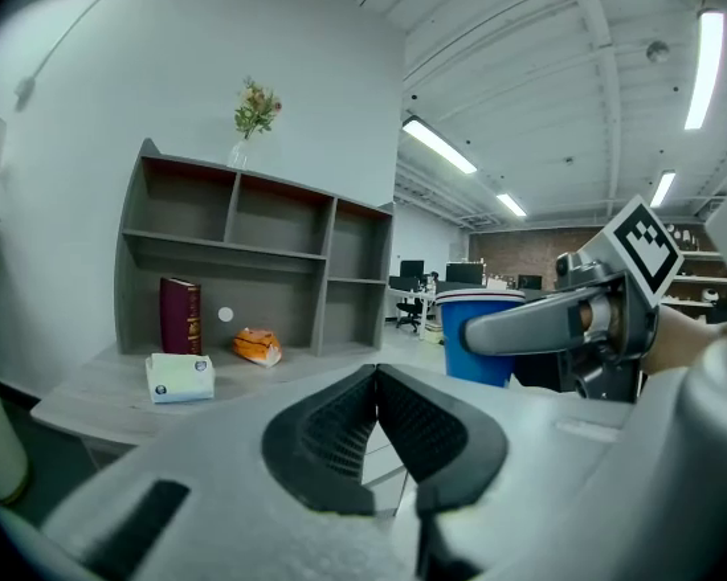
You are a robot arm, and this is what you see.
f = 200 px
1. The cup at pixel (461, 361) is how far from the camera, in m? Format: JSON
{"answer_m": 0.140}
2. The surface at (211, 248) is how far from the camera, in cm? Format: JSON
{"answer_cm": 54.4}
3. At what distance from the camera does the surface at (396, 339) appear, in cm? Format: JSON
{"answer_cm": 311.4}
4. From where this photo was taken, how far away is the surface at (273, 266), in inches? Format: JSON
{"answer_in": 26.3}
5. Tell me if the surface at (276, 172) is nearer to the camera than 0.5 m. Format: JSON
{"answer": false}
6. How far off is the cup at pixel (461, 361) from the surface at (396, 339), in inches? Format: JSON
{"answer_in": 121.8}
